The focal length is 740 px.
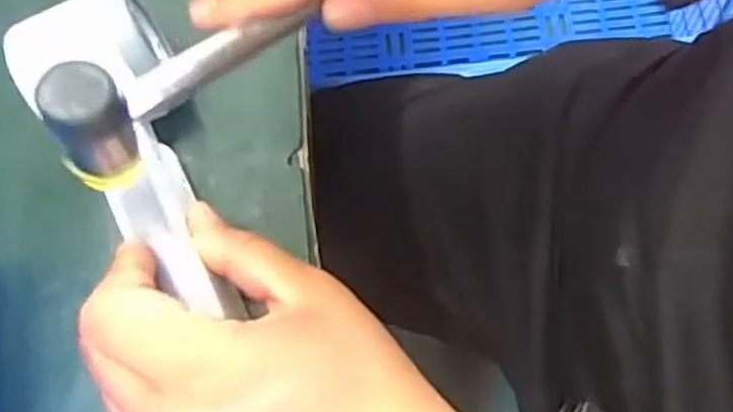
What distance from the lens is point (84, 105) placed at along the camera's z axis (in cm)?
23.5

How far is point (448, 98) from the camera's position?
0.475m

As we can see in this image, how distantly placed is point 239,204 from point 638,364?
0.197 meters

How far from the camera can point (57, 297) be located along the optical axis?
13.79 inches

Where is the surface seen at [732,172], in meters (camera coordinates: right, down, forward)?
(0.148, -0.014, 0.281)

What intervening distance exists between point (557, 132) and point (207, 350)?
28.6 cm

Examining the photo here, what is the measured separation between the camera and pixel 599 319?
0.367 metres

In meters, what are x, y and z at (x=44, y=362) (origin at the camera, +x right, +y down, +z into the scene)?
(-0.136, 0.068, 0.343)

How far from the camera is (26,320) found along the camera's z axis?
13.79 inches

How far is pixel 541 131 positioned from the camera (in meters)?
0.461

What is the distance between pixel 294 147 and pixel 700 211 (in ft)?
0.611

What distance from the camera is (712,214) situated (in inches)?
11.34

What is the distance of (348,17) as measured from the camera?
0.282m

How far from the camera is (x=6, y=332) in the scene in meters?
0.351

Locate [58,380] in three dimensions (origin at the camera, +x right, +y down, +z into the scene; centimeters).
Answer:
(-12.9, 7.5, 33.9)
